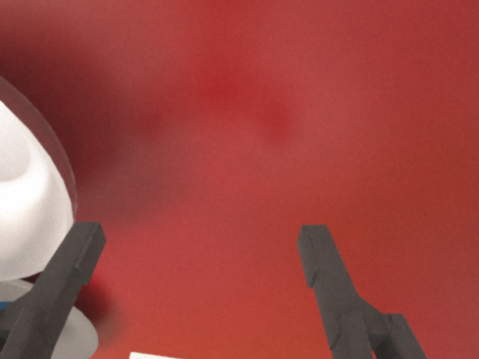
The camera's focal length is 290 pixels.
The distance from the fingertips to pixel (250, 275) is 119 mm.
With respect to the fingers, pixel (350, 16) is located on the right.
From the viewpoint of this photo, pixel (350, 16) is 129 mm away.
